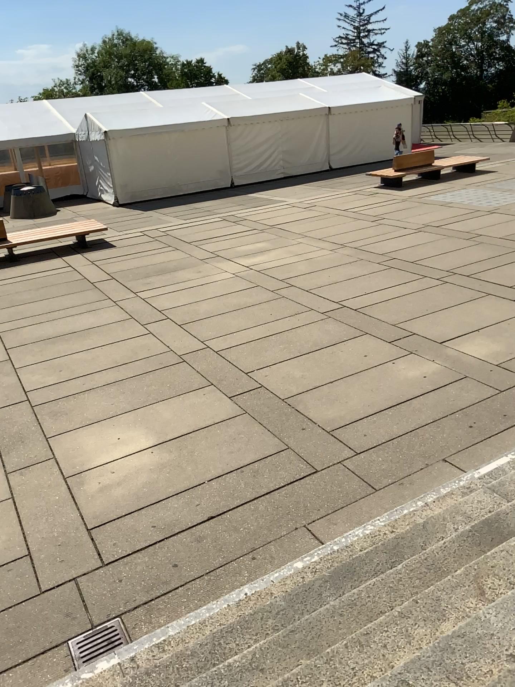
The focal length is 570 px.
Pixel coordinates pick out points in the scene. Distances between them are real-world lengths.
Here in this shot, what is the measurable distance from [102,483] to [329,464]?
1.82 meters

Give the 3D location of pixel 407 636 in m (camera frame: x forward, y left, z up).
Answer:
(2.38, -0.63, -1.25)

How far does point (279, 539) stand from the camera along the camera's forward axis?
3824 millimetres

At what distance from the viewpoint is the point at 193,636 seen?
2902 mm

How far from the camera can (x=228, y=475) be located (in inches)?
178

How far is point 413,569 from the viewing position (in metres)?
2.93

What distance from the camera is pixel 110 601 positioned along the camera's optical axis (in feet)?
11.2

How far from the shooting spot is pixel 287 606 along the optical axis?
2982mm

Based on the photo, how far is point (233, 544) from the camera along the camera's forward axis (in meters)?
3.80

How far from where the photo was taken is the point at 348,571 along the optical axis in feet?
10.5

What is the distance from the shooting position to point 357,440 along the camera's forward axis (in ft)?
15.9

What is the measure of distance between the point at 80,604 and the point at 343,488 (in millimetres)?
1978

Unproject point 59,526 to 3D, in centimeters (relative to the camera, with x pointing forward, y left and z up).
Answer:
(406, 141, -136)

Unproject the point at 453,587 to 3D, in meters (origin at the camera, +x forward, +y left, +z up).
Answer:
(2.62, -0.91, -1.16)

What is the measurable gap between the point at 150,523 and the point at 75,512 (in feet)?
1.99
